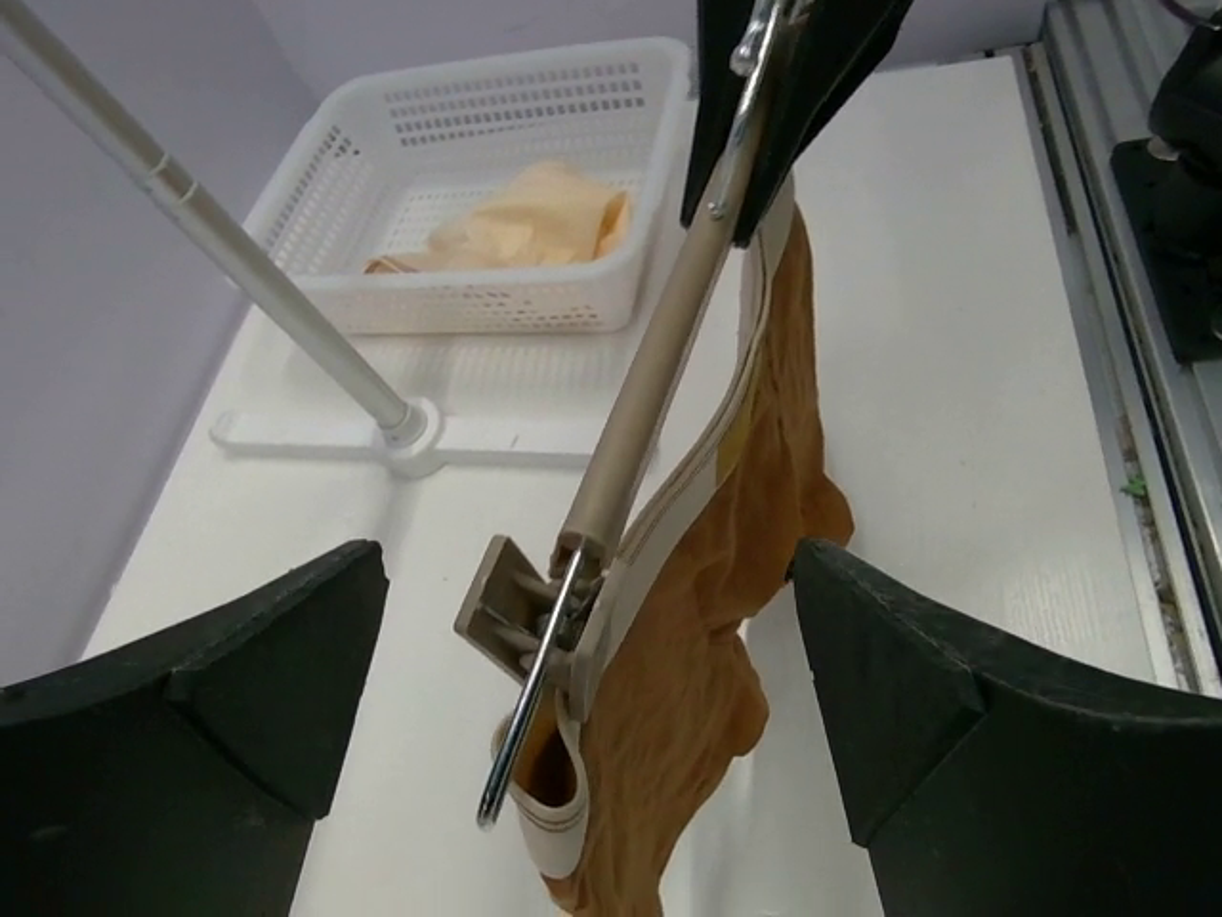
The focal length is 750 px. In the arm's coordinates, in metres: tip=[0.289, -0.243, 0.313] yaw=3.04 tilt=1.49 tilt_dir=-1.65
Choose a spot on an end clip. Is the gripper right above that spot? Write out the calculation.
End clip: at (520, 608)
Where the gripper would land: (588, 552)
Error right in the picture ≈ -0.016 m
Error up in the picture ≈ -0.009 m
Picture right, in the arm's axes = (cos(yaw), sin(yaw)) = (cos(3.04), sin(3.04)) = (-0.995, 0.101)
Picture up, in the arm's axes = (-sin(yaw), cos(yaw)) = (-0.101, -0.995)
Move = error right · picture right + error up · picture up = -0.016 · (-0.995, 0.101) + (-0.009) · (-0.101, -0.995) = (0.017, 0.007) m
New position = tip + move = (0.289, -0.243) + (0.017, 0.007) = (0.306, -0.236) m
Length of the move = √(0.017² + 0.007²) = 0.018 m
Lined up (within 0.02 m)? 0.018 < 0.02, so yes
